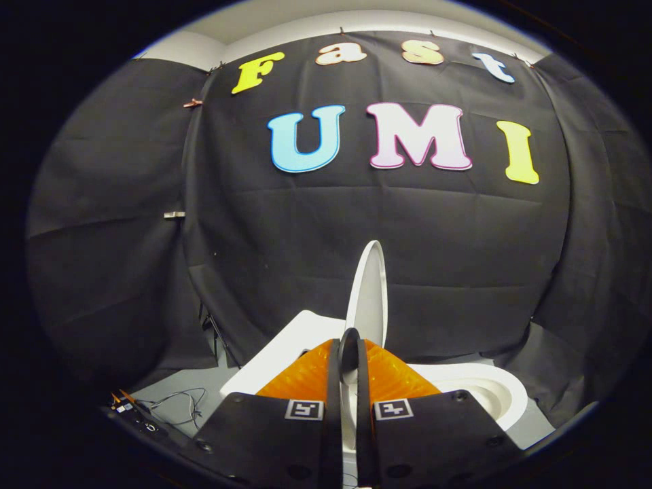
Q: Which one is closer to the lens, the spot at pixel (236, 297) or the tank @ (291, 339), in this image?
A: The tank @ (291, 339)
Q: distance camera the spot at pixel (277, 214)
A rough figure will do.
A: 84 cm
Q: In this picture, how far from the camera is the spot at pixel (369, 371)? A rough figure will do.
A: 9 cm
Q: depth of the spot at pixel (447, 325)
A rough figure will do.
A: 74 cm
